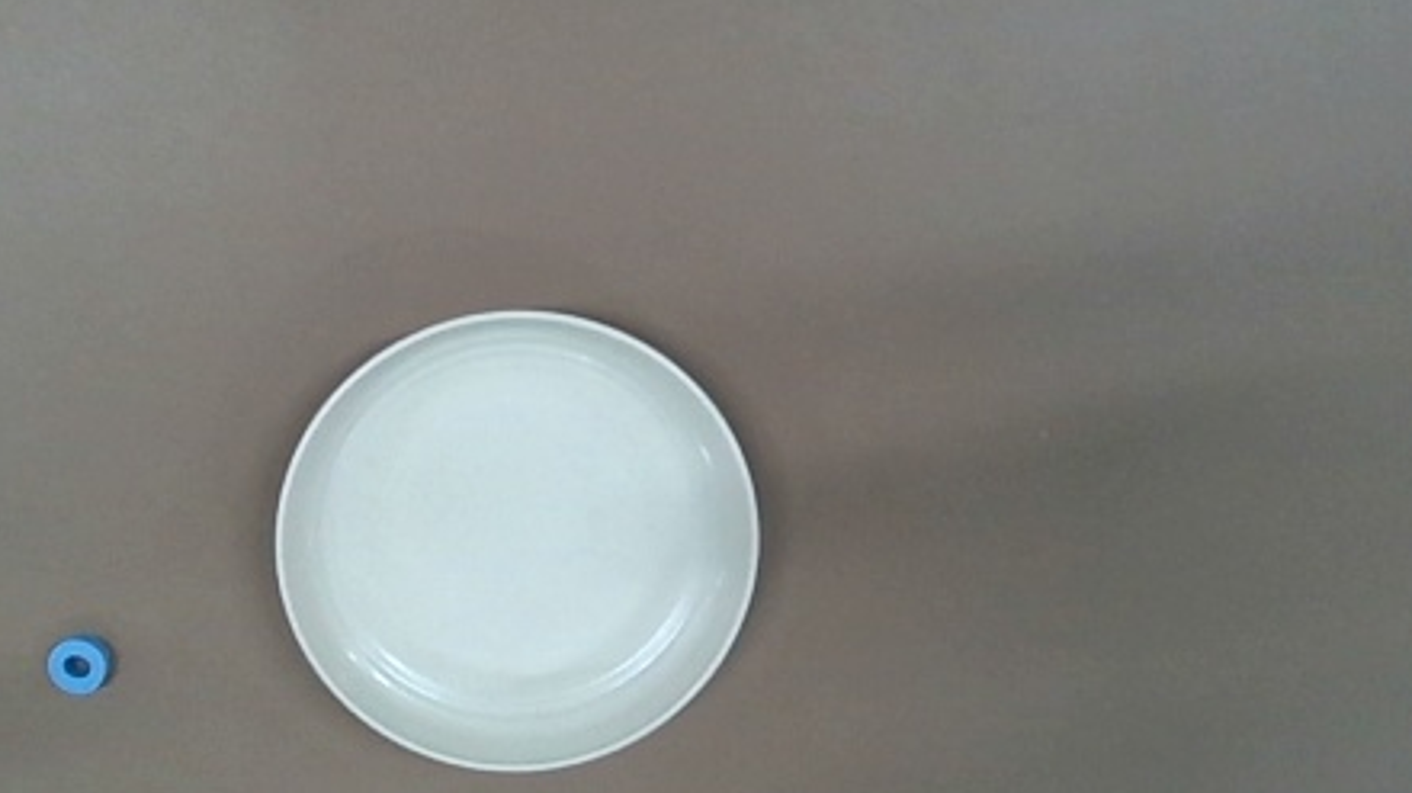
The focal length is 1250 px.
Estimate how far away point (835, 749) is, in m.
0.561
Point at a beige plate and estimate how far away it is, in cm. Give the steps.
Location: (515, 540)
Opposite edges: (277, 542), (758, 542)
Size in the image = 758 - 277 = 481 px
Physical size ≈ 19.9 cm
Distance from the camera = focal length · physical size / size in the image = 1250 · 19.9 / 481 = 51.7 cm
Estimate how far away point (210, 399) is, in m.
0.516
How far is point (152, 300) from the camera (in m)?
0.507
